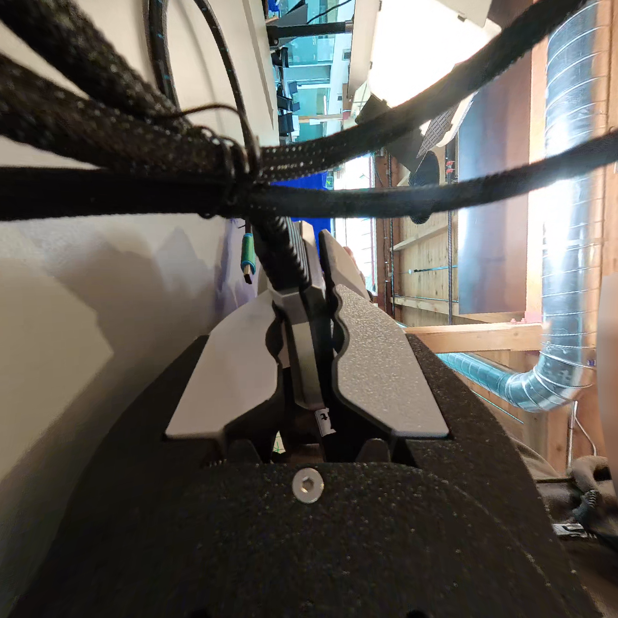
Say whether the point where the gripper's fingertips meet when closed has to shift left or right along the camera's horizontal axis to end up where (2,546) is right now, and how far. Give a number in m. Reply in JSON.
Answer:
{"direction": "left", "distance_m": 0.062}

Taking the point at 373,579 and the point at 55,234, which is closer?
the point at 373,579

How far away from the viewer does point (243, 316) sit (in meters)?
0.103

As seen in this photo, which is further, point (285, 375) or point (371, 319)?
point (285, 375)

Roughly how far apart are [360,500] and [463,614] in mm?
18

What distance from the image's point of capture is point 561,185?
1.471 m

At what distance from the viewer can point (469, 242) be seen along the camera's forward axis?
2038mm

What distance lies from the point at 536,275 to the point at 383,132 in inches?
101.34

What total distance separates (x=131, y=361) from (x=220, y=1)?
0.310 m

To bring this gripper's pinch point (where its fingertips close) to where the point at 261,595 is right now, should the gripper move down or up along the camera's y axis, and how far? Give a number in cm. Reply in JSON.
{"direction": "down", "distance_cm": 5.1}

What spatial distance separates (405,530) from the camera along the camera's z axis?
0.044 meters

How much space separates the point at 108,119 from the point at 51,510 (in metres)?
0.088

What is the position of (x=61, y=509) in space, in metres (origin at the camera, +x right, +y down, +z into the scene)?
(-0.062, 0.050, 0.065)

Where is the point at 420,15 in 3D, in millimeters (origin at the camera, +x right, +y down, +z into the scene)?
(205, -538, 476)

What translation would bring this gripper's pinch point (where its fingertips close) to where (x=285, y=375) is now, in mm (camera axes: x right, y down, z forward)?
(-13, 49, 11)

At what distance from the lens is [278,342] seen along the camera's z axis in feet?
0.352

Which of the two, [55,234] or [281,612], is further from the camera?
[55,234]

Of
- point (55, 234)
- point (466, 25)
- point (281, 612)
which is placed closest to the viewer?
point (281, 612)

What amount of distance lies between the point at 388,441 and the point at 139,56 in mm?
169

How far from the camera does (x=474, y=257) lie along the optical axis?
6.709ft

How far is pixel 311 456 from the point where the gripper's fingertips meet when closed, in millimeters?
244

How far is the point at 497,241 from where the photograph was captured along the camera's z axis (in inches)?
79.76

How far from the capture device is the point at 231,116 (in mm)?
238

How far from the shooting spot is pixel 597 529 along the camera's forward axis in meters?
0.228

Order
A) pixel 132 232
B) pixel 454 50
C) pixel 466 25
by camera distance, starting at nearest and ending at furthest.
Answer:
pixel 132 232
pixel 466 25
pixel 454 50

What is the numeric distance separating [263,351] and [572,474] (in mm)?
409

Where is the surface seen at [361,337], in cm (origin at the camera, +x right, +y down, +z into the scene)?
(1.9, 1.0, 9.2)
